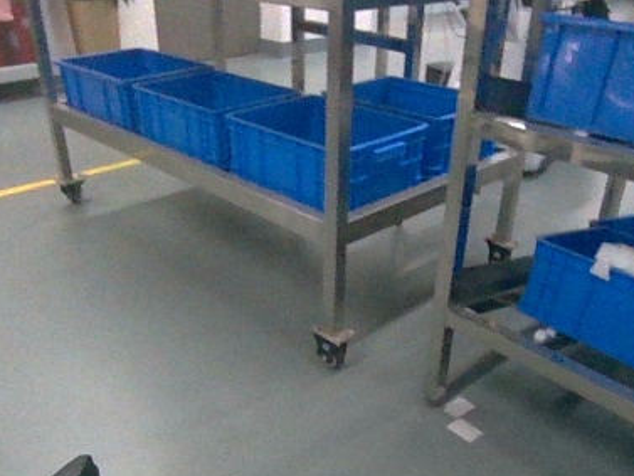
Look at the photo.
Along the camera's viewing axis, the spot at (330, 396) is 1.535 m out.
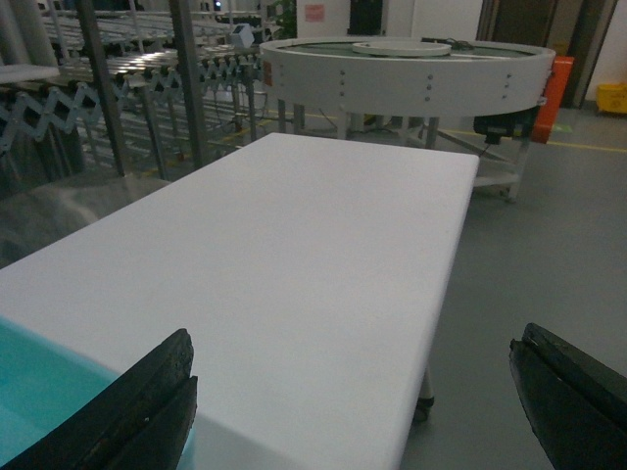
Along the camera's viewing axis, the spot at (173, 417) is 0.089 m out.
